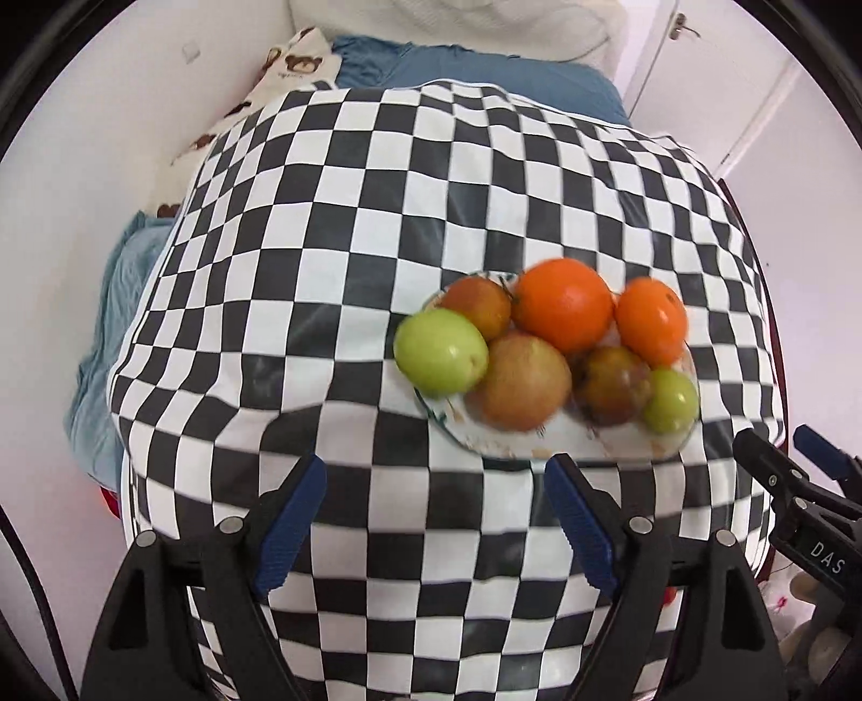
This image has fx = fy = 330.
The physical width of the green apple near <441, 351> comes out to 0.06 m.
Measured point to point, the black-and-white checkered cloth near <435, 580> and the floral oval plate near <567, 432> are 0.15 m apart.
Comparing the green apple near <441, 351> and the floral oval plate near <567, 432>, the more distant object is the floral oval plate.
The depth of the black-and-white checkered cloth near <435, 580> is 0.21 m.
